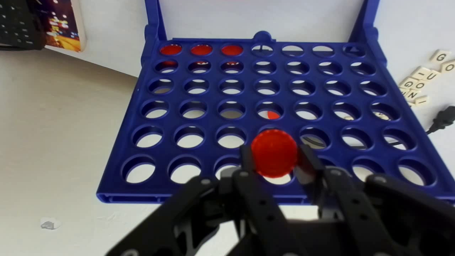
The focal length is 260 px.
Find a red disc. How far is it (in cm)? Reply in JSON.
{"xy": [273, 154], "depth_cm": 16.9}
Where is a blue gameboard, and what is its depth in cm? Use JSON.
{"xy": [248, 77], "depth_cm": 26.6}
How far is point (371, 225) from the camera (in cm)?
8.3
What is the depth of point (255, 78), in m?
0.266
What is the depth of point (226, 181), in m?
0.128
